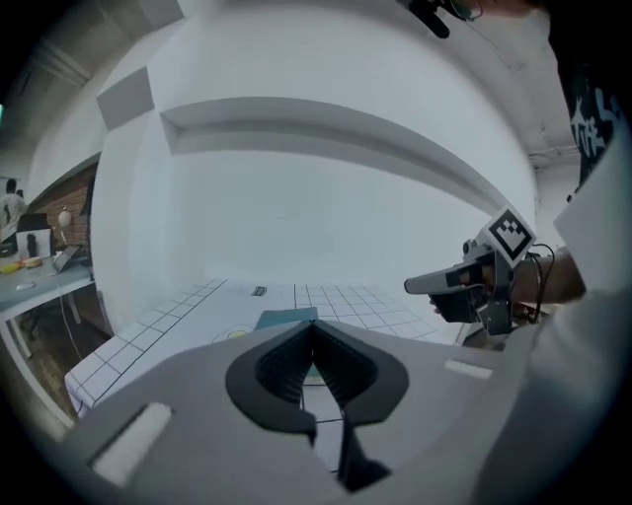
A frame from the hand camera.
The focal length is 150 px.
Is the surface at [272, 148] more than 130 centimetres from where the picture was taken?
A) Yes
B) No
B)
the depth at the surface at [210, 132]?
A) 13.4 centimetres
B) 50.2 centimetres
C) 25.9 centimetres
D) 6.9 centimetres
B)
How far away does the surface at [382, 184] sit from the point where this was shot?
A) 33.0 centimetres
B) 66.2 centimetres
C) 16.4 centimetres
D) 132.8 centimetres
B)
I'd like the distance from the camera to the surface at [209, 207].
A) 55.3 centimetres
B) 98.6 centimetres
A)
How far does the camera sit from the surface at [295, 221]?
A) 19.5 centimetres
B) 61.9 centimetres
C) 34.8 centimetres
B)
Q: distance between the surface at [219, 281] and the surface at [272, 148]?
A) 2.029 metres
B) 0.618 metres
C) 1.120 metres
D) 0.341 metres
B)
